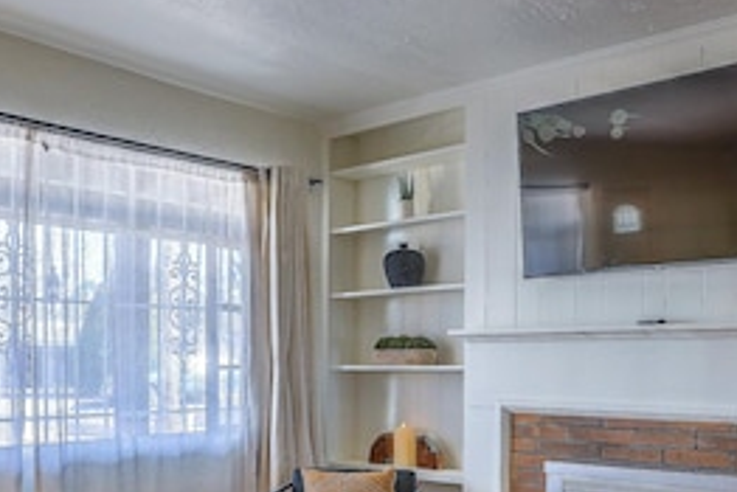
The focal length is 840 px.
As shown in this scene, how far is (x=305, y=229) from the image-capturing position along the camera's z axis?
4.53 meters

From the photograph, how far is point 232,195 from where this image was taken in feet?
14.1

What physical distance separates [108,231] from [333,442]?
5.60 ft

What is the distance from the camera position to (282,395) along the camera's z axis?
4.24 metres

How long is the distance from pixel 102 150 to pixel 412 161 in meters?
1.54

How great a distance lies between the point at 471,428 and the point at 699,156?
1562 millimetres

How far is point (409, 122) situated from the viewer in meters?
4.74

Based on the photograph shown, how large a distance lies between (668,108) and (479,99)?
1039 millimetres

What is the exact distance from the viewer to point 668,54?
3616 mm

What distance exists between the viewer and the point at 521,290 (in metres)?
3.93

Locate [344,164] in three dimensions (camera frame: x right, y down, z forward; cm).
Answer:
(-13, -43, 489)

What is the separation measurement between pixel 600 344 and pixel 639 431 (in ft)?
1.32

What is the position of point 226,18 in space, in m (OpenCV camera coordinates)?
(-0.54, -0.85, 3.43)

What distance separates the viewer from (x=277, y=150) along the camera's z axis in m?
4.61

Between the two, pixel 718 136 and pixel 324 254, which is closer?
pixel 718 136

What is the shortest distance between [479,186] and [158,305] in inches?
63.3

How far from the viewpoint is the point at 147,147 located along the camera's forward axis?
3.94 meters

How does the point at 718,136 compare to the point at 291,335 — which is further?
the point at 291,335

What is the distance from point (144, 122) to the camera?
401 cm

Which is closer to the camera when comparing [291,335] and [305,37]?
[305,37]

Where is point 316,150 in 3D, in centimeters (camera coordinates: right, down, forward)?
(-29, -50, 484)
